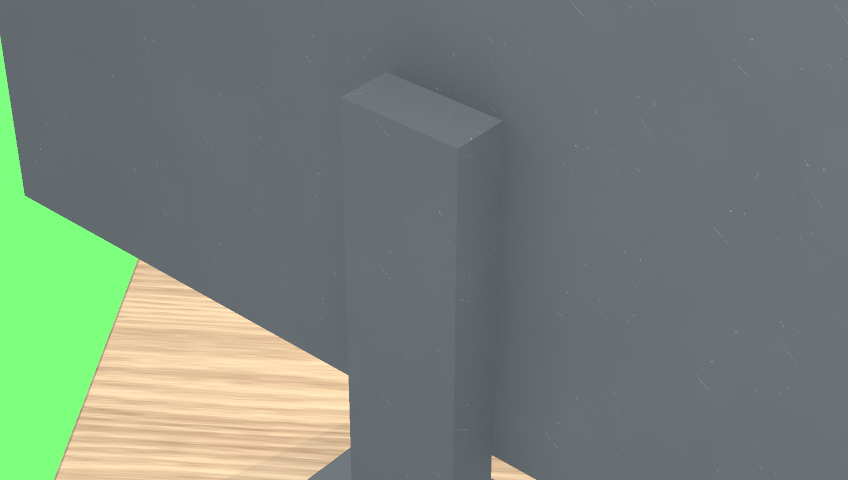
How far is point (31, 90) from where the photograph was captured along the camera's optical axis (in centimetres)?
80.8

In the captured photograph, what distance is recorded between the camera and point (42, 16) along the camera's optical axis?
0.77 metres

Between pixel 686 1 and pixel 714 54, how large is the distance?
0.73 inches

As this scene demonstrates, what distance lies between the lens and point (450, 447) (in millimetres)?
667

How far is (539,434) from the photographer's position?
0.67 metres

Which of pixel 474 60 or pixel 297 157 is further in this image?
pixel 297 157

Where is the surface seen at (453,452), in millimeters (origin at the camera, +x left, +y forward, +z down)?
(-12, 667, 83)

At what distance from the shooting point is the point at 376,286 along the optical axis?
2.143 feet

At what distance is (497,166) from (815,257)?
0.412 feet

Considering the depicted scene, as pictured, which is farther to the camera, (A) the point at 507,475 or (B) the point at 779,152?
(A) the point at 507,475

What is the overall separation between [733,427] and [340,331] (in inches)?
7.70

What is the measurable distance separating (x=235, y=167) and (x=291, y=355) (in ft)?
0.79

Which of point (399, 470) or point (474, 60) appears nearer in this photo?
point (474, 60)

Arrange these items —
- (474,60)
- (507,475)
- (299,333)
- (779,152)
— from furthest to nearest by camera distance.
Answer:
1. (507,475)
2. (299,333)
3. (474,60)
4. (779,152)

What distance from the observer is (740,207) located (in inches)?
21.74

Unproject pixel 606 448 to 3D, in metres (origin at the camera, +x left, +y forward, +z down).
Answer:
(-0.069, 0.647, 0.079)

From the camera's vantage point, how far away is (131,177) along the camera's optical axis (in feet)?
2.57

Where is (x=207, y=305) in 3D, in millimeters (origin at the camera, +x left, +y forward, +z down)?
(125, 984, 38)

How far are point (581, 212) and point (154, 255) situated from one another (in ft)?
0.88

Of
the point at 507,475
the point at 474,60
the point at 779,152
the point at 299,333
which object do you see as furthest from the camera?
the point at 507,475

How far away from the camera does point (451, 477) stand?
67.5 cm

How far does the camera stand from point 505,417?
679 mm

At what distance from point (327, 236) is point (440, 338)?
0.09 metres
